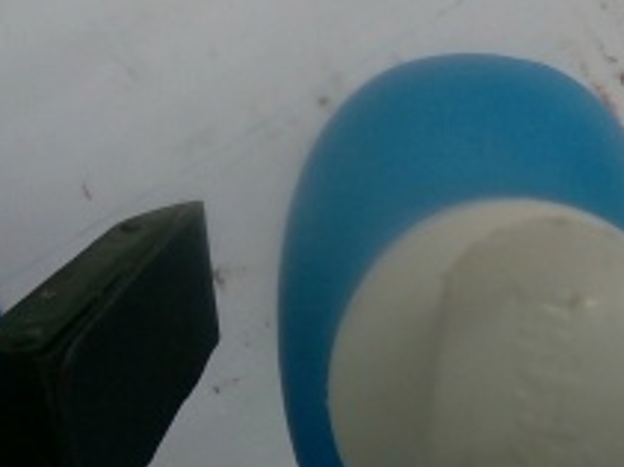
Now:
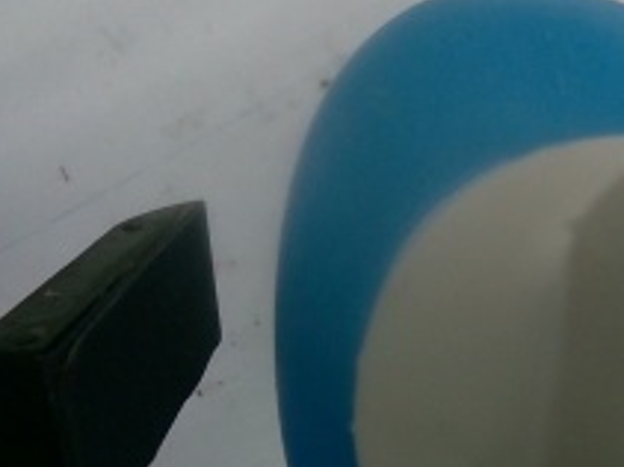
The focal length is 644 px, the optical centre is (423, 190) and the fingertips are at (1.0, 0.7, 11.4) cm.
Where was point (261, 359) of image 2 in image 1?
[270, 358]
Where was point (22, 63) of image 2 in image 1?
[42, 90]
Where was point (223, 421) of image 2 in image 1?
[240, 416]
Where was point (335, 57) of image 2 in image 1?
[331, 76]
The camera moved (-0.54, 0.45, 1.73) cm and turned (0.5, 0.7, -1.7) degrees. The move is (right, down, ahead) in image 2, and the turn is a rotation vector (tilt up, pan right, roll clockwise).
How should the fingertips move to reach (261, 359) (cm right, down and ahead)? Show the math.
In image 1: (270, 358)
Lens distortion: small
With the camera's turn undone = (270, 358) rotated by (-0.5, -0.7, 1.7) degrees = (256, 360)
Parallax in x = 256 - 261 = -5 px, too small to triangulate
Estimated depth ~ 22.3 cm
Right of the camera = (x - centre x) * depth / focal length = (261 - 423) * 22.3 / 644 = -5.6 cm
Down from the camera = (y - centre y) * depth / focal length = (359 - 190) * 22.3 / 644 = 5.9 cm
From the fingertips = (right, down, depth) - fingertips = (-5.6, 5.9, 22.3) - (1.0, 0.7, 11.4) = (-6.6, 5.2, 10.9) cm
Between the fingers? no
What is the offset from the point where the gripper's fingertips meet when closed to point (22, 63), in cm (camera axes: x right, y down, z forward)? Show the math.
In image 1: (42, 90)
Lens distortion: small
With the camera's turn undone = (42, 90) rotated by (-0.5, -0.7, 1.7) degrees = (35, 84)
Parallax in y = 84 - 63 = 21 px
Pixels from centre = 84 - 190 = -106 px
Depth = (focal length * move down - pixels from centre * move ahead) / parallax = (644 * 0.45 - (-106) * 1.73) / 21 = (289.8 - (-183.38)) / 21 = 473.18 / 21 = 22.5 cm
Right of the camera ~ -14.2 cm
Down from the camera ~ -4.5 cm
From the fingertips = (right, down, depth) - fingertips = (-14.2, -4.5, 22.5) - (1.0, 0.7, 11.4) = (-15.2, -5.2, 11.1) cm
Between the fingers? no
